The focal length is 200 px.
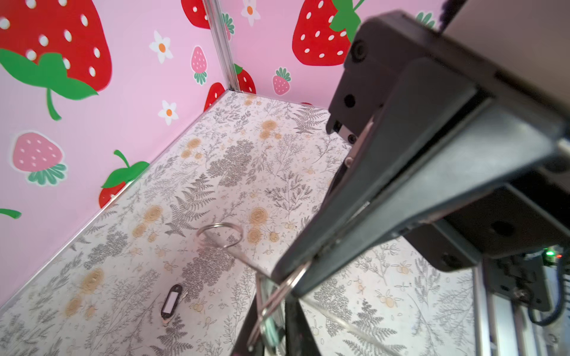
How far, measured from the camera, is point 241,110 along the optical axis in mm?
639

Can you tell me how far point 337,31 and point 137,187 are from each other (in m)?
0.620

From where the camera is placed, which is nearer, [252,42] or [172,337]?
[172,337]

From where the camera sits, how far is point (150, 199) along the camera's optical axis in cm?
46.9

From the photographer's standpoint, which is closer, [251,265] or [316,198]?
[251,265]

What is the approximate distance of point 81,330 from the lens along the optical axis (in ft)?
1.071

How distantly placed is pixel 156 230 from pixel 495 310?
594mm

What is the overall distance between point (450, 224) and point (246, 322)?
0.097 meters

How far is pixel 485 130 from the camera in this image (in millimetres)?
56

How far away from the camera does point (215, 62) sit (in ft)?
2.212

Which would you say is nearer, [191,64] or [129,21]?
[129,21]

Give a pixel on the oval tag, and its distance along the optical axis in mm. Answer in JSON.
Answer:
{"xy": [171, 303], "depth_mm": 334}

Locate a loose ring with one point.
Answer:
[220,235]

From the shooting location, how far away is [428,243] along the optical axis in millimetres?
98

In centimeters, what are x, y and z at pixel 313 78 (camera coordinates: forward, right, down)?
(61.2, 11.4, -31.3)

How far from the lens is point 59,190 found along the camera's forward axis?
0.410 meters

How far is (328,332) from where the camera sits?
0.965 feet

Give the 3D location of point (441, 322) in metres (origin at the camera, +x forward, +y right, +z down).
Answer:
(0.288, 0.240, 0.183)

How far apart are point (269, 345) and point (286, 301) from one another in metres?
0.014
